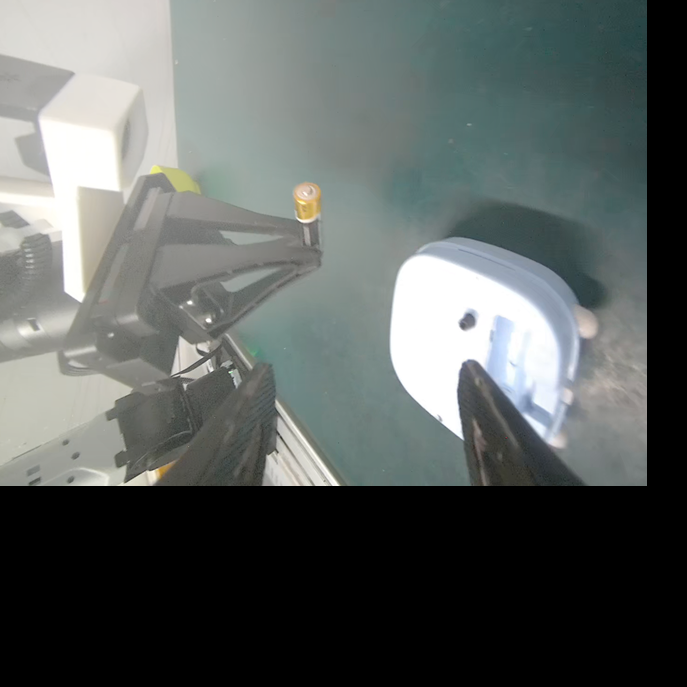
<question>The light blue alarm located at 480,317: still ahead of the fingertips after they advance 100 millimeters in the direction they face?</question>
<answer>no</answer>
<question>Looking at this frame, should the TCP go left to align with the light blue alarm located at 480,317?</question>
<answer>no</answer>
